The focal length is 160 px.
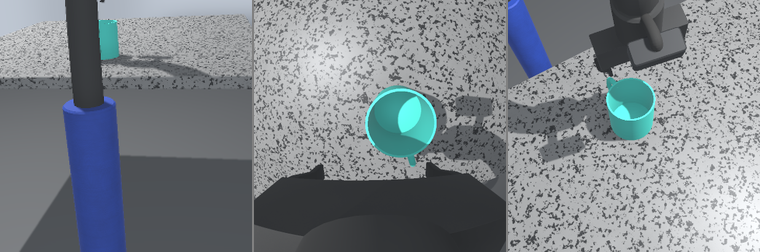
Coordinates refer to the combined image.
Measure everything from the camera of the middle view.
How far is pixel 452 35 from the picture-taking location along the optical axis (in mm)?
237

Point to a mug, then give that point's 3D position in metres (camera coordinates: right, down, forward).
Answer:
(400,122), at (0.037, -0.006, 0.285)

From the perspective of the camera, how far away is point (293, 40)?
253 mm

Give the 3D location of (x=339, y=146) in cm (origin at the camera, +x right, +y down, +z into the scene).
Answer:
(-8.1, 3.9, 31.1)

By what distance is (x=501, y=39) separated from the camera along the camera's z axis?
22.5 centimetres

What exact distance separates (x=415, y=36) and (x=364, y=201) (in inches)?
10.49

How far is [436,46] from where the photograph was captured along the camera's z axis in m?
0.246

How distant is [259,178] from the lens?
360 mm

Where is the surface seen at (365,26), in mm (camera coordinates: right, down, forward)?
(-23, -173, 243)

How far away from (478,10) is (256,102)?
0.510m

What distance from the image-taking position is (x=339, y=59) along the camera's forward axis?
0.262 metres

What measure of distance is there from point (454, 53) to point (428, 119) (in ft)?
0.458

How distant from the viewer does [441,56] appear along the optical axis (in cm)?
25.0

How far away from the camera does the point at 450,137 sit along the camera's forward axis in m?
0.292
